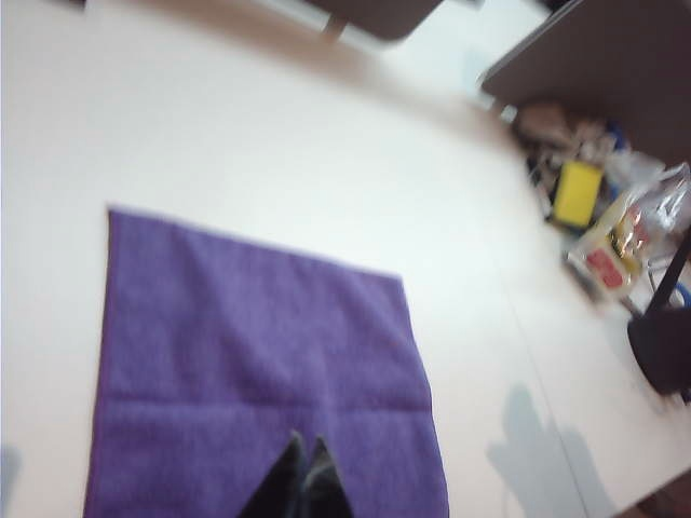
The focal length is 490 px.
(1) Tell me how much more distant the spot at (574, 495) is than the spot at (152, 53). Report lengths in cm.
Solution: 9
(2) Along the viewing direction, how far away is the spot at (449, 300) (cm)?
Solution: 59
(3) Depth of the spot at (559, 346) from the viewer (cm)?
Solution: 71
